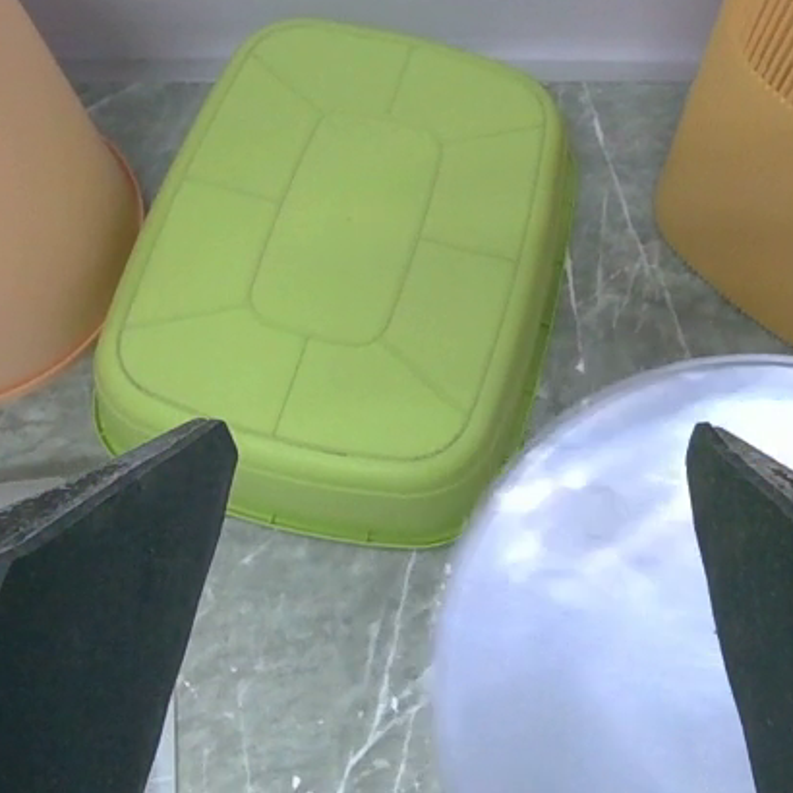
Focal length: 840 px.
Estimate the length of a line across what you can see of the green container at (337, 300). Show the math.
Real size ~ 34.0 cm
Edges: (271, 523), (416, 39)
Apparent size = sqrt((416 - 271)**2 + (523 - 39)**2) = 505 px
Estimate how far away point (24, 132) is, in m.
0.434
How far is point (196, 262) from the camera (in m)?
0.501
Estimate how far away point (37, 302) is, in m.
0.494
